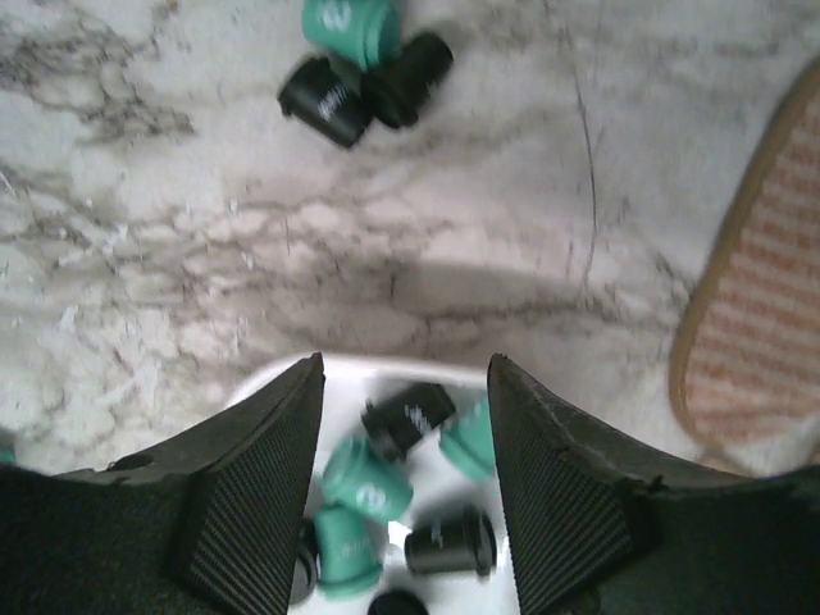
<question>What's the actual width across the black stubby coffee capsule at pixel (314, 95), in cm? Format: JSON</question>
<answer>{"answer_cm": 2.7}</answer>
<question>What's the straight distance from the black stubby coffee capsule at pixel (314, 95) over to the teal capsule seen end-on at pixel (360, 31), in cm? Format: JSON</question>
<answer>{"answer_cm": 3.7}</answer>
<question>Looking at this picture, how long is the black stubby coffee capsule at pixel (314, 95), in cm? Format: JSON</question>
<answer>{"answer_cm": 4.2}</answer>
